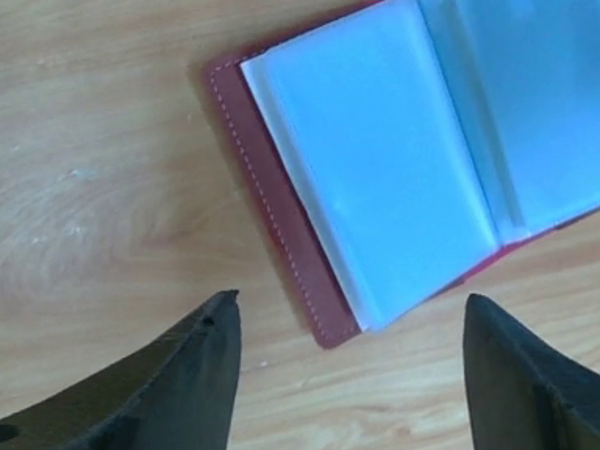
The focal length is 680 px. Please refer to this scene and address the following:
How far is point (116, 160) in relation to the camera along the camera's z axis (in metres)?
0.222

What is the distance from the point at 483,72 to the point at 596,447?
0.179 metres

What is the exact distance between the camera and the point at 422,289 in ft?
0.778

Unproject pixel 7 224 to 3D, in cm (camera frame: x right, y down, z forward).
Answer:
(-9.2, 0.0, 22.0)

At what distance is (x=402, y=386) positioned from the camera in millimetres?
256

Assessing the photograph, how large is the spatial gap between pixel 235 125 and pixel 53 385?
106 millimetres

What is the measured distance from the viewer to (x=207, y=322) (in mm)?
121

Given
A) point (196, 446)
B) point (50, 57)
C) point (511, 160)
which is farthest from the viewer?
point (511, 160)

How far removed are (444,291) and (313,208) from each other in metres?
0.061

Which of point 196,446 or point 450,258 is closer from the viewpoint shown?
point 196,446

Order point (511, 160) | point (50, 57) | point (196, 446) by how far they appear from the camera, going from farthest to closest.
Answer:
1. point (511, 160)
2. point (50, 57)
3. point (196, 446)

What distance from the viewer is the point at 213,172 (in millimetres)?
228

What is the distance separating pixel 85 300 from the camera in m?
0.229

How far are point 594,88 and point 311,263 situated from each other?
11.9 cm

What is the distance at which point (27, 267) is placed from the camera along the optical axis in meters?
0.224

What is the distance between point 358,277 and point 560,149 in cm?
8.7

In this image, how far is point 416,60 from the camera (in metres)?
0.223

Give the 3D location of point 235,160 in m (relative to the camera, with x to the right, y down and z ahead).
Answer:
(-0.021, -0.022, 0.228)

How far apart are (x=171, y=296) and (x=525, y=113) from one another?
5.45 inches

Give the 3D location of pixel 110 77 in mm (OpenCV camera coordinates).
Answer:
(-59, -46, 216)

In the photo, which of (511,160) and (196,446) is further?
(511,160)

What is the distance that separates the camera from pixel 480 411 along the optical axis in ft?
0.408

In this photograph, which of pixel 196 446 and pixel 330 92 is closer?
pixel 196 446
